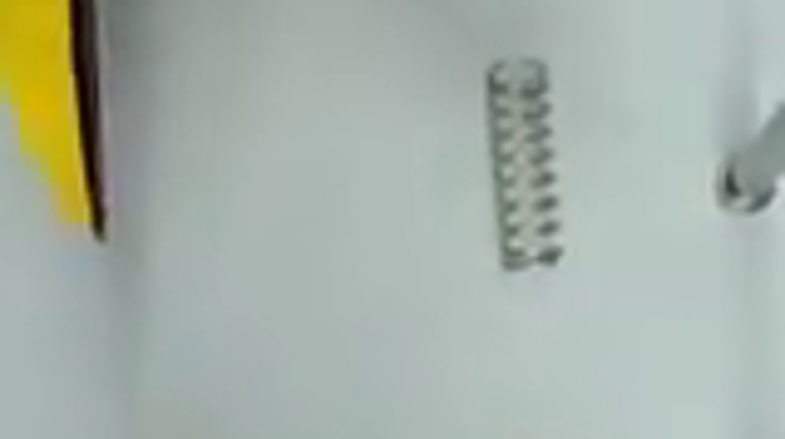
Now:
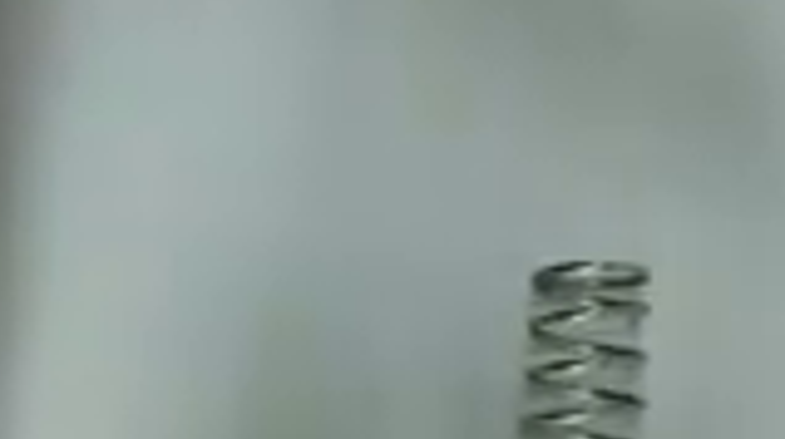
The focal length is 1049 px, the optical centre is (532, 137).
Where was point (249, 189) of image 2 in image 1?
[330, 72]
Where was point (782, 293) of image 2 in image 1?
[617, 97]
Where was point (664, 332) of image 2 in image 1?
[558, 119]
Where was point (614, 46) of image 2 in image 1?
out of view
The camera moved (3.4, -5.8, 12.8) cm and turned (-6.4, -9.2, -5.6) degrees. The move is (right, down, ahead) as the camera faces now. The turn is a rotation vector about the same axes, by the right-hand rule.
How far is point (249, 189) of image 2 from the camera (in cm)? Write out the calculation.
In image 1: (330, 72)
Lens distortion: too large to triangulate
Depth: about 14.6 cm
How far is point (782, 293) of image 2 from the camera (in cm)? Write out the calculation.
In image 1: (617, 97)
Lens distortion: small
Corrected for the turn = (617, 97) rotated by (6.4, 9.2, 5.6) degrees = (802, -7)
Shift in y = -7 - 293 = -300 px
Pixels from centre = -7 - 137 = -144 px
Depth = (focal length * move down - pixels from centre * move ahead) / shift = (1049 * (-5.8) - (-144) * 12.8) / (-300) = (-6084.2 - (-1843.2)) / (-300) = -4241 / (-300) = 14.1 cm
